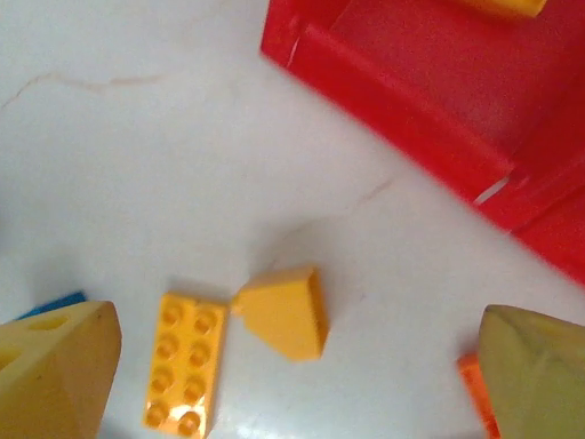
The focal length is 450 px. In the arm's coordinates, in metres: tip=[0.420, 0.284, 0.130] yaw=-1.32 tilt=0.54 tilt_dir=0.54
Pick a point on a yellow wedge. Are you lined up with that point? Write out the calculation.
Yellow wedge: pixel (285, 311)
Where the gripper would land: (339, 250)
Gap right in the picture ≈ -0.020 m
Gap up in the picture ≈ -0.020 m
Picture right, in the arm's axes = (cos(yaw), sin(yaw)) = (cos(-1.32), sin(-1.32)) = (0.248, -0.969)
Picture up, in the arm's axes = (-sin(yaw), cos(yaw)) = (0.969, 0.248)
Move = gap right × picture right + gap up × picture up = -0.020 × (0.248, -0.969) + (-0.020) × (0.969, 0.248) = (-0.024, 0.014) m
Target = tip + move = (0.420, 0.284) + (-0.024, 0.014) = (0.396, 0.298) m
Distance to move = √((-0.024)² + 0.014²) = 0.028 m
Lined up (within 0.02 m)? 0.028 ≥ 0.02, so no
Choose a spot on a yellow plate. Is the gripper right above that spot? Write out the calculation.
Yellow plate: pixel (184, 361)
Where the gripper would land: (339, 250)
Gap right in the picture ≈ -0.071 m
Gap up in the picture ≈ -0.052 m
Picture right, in the arm's axes = (cos(yaw), sin(yaw)) = (cos(-1.32), sin(-1.32)) = (0.248, -0.969)
Picture up, in the arm's axes = (-sin(yaw), cos(yaw)) = (0.969, 0.248)
Move = gap right × picture right + gap up × picture up = -0.071 × (0.248, -0.969) + (-0.052) × (0.969, 0.248) = (-0.068, 0.056) m
Target = tip + move = (0.420, 0.284) + (-0.068, 0.056) = (0.352, 0.340) m
Distance to move = √((-0.068)² + 0.056²) = 0.088 m
Lined up (within 0.02 m)? 0.088 ≥ 0.02, so no
